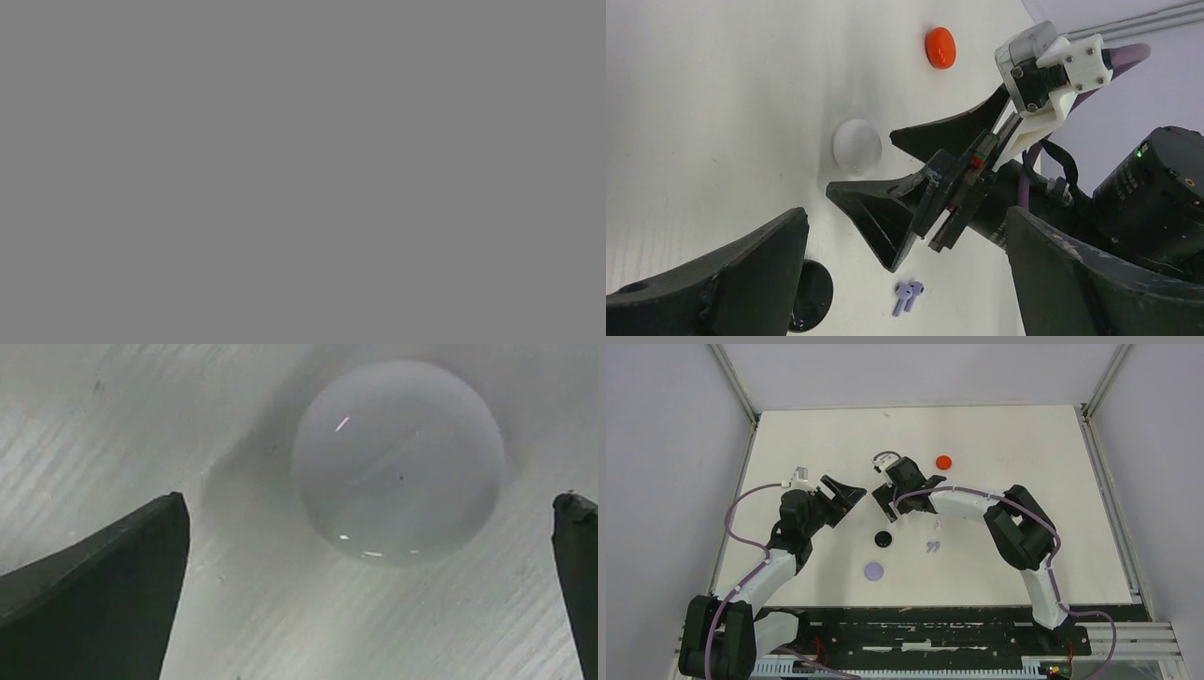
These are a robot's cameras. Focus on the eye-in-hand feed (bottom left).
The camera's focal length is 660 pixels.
- the white round case located at x=400, y=462 lateral position vs fingertips: 0.8 cm to the right
- remaining gripper advance to the white round case located at x=400, y=462: 1.6 cm
